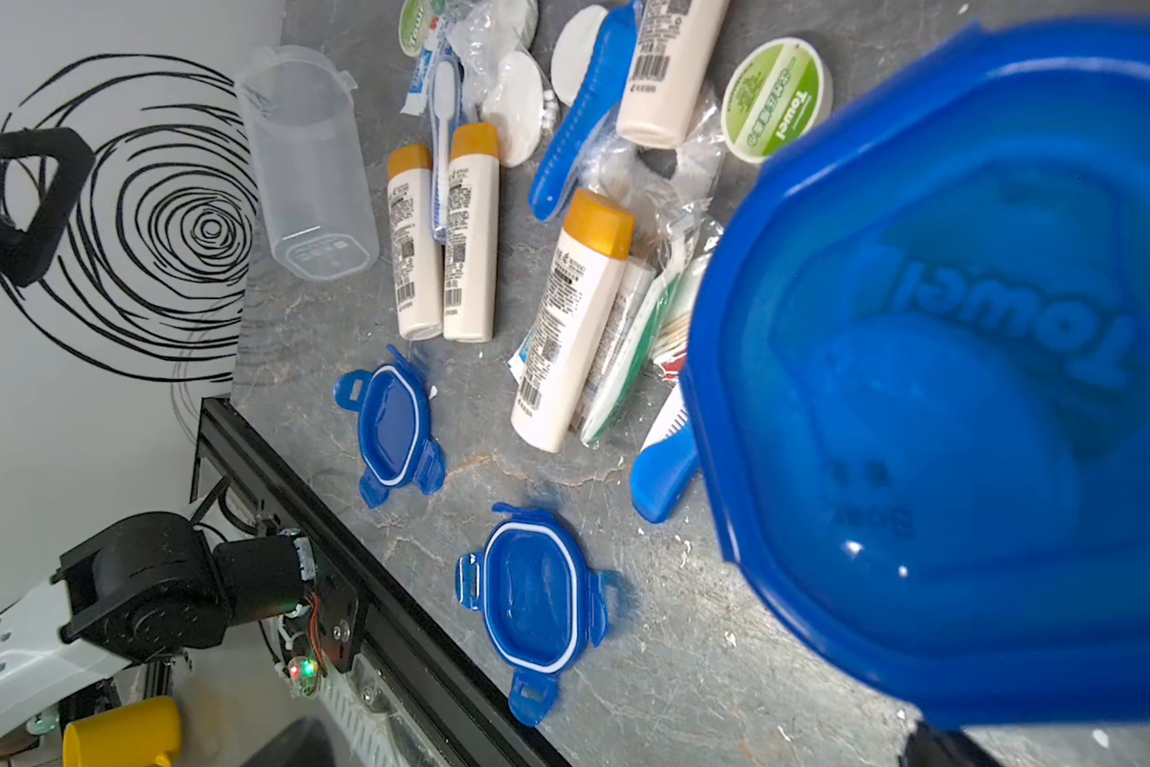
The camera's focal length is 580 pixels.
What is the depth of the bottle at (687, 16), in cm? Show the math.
Actual size ≈ 3.5 cm
Opposite edges: (646, 4), (720, 27)
Size in the image = √((720 - 646)² + (27 - 4)²) = 77 px
Distance from the camera = focal length × actual size / size in the image = 580 × 3.5 / 77 = 26.4 cm
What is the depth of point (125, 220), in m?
0.590
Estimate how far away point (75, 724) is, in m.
0.655
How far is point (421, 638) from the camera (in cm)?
40.5
